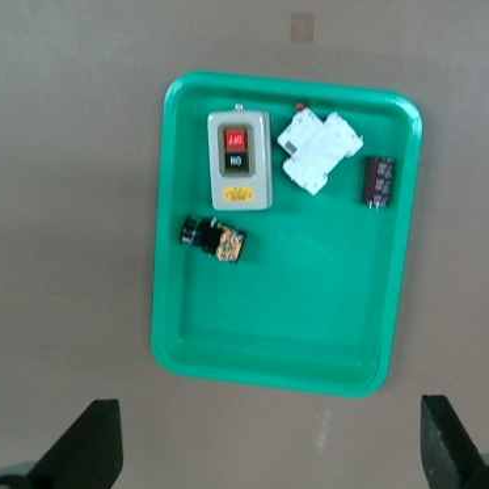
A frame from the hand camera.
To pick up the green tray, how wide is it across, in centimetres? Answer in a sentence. My estimate is 26.3cm.
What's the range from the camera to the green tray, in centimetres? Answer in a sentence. The depth is 58.0cm.
